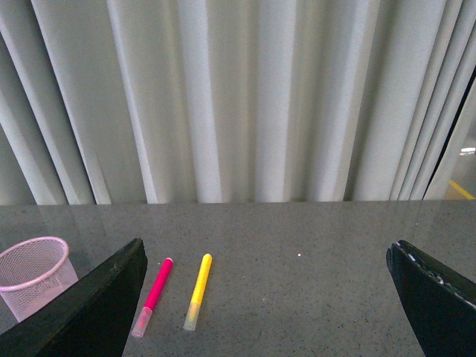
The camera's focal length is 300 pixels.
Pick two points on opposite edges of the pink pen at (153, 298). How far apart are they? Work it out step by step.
Real span ≈ 12.9 cm
Endpoints: (136, 336), (171, 259)
Span in the image = √((171 - 136)² + (336 - 259)²) = 85 px
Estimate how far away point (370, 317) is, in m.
0.40
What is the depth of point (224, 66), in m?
0.54
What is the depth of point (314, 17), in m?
0.52
